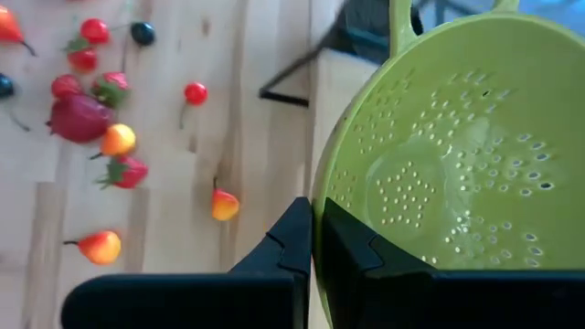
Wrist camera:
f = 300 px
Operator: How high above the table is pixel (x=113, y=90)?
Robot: 2.8 cm
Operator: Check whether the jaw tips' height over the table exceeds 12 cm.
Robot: Yep
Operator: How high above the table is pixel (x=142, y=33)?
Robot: 1.7 cm
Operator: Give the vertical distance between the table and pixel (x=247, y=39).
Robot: 0.0 cm
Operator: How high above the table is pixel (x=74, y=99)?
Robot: 3.4 cm
